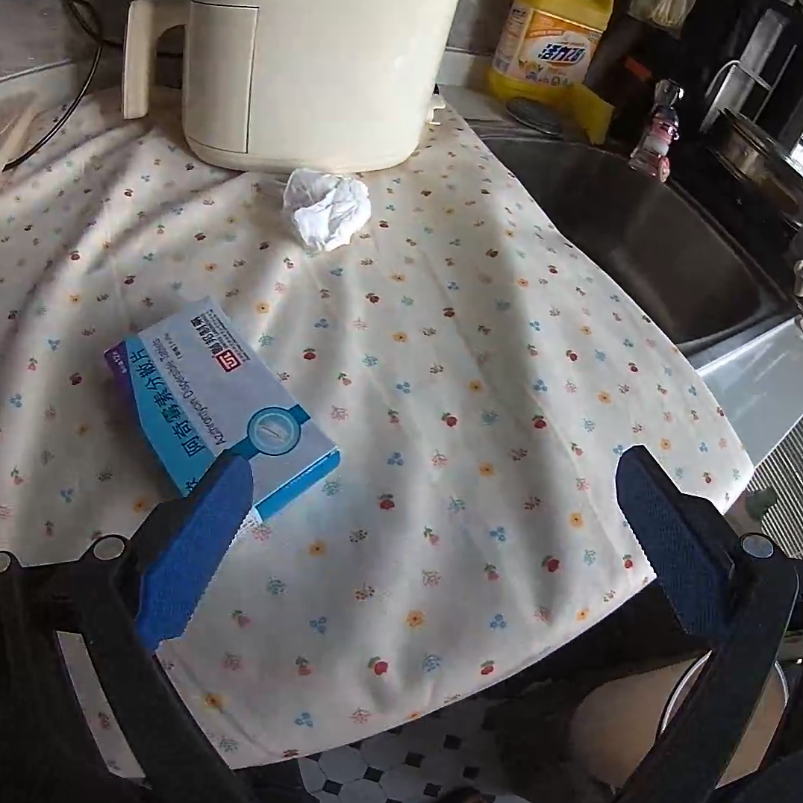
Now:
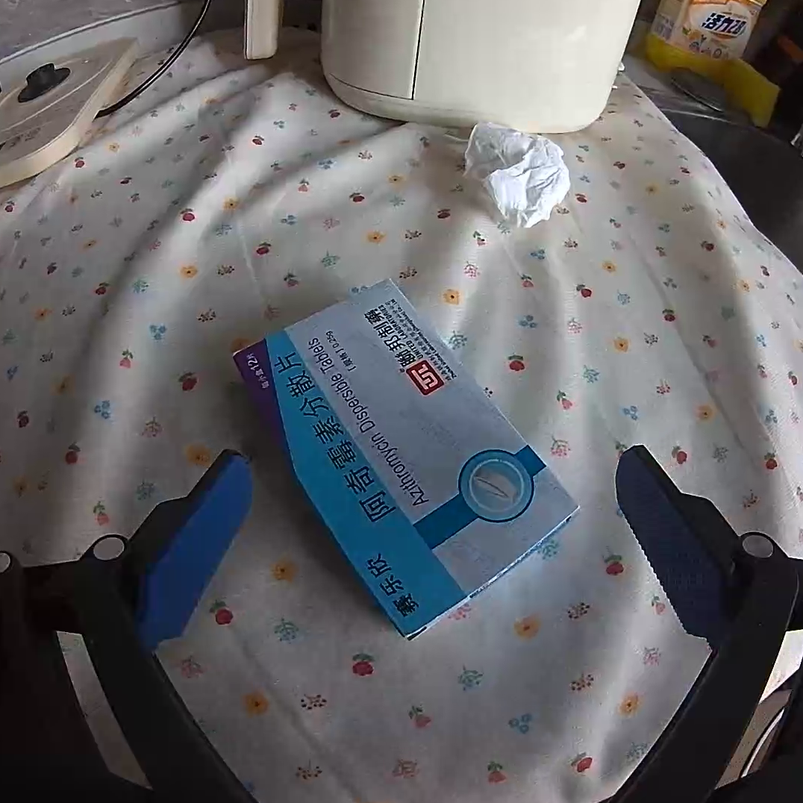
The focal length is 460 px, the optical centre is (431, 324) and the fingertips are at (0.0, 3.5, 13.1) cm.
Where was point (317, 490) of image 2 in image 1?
[156, 439]
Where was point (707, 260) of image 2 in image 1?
[490, 265]
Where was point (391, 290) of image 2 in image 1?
[211, 303]
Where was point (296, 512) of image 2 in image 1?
[148, 463]
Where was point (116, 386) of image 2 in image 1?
[25, 384]
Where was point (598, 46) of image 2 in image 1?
[401, 95]
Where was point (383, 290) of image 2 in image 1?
[205, 303]
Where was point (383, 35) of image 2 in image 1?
[223, 101]
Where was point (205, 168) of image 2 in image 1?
[88, 217]
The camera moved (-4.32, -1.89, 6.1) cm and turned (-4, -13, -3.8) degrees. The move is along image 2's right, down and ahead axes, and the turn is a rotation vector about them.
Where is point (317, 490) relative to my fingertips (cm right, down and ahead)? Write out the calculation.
In image 1: (156, 439)
Lens distortion: significant, but it mostly cancels in the depth
Without the rotation = (156, 439) rotated by (4, 13, 3.8) degrees = (280, 383)
Shift in y = 383 - 490 = -107 px
Pixels from centre = 383 - 324 = 59 px
Depth = (focal length · move down - pixels from centre · move ahead) / shift = (460 · (-1.89) - 59 · 6.1) / (-107) = (-869.4 - 359.9) / (-107) = -1229.3 / (-107) = 11.5 cm
Right of the camera ≈ -3.0 cm
Down from the camera ≈ 4.4 cm
Offset = (right, down, depth) - fingertips = (-3.0, 4.4, 11.5) - (0.0, 3.5, 13.1) = (-3.0, 0.9, -1.6) cm
Between the fingers? maybe
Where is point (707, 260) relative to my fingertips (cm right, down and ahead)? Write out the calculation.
In image 1: (490, 265)
Lens distortion: too large to triangulate
Depth ≈ 21.6 cm
Right of the camera ≈ 15.1 cm
Down from the camera ≈ -3.5 cm
Offset = (right, down, depth) - fingertips = (15.1, -3.5, 21.6) - (0.0, 3.5, 13.1) = (15.1, -7.0, 8.5) cm
Between the fingers? no
